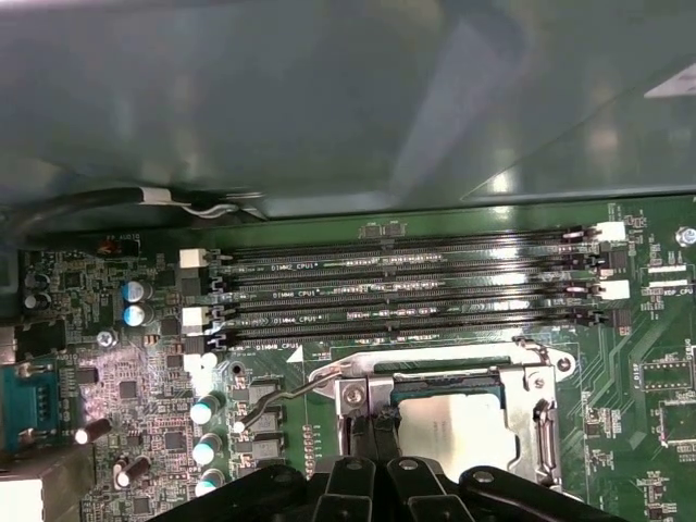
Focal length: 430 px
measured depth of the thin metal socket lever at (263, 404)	163 millimeters.
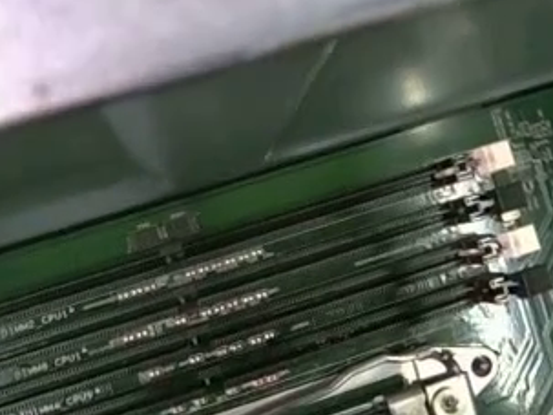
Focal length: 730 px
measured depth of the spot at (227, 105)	100 millimeters.
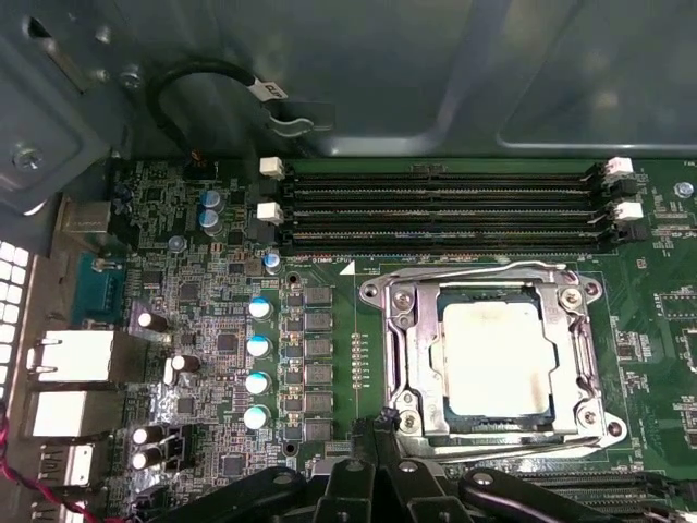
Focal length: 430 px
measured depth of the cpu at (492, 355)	168 millimeters.
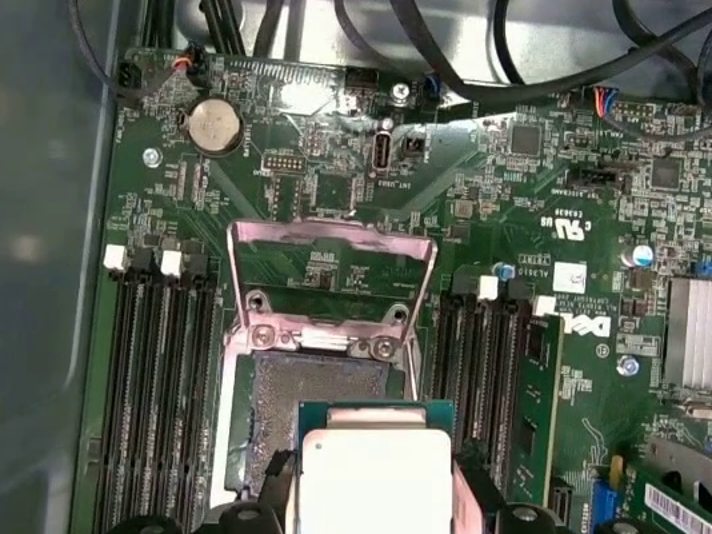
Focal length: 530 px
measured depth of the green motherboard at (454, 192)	211 millimeters.
